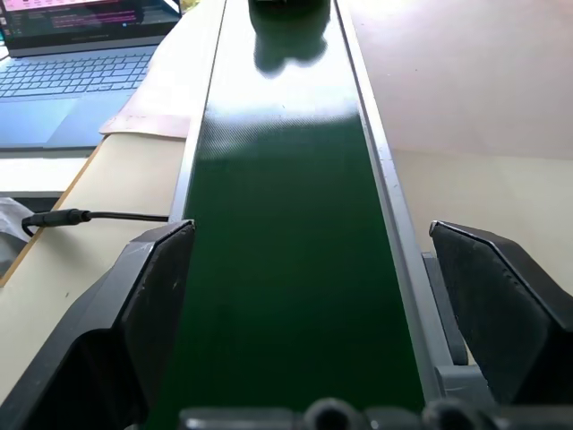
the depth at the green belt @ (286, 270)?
13.5 centimetres.
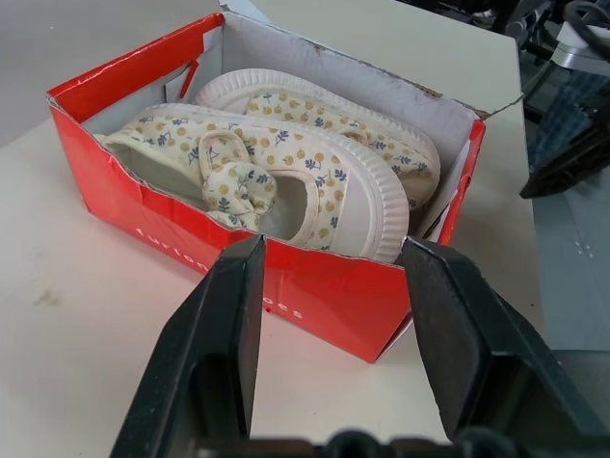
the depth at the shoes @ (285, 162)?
20.7 centimetres.
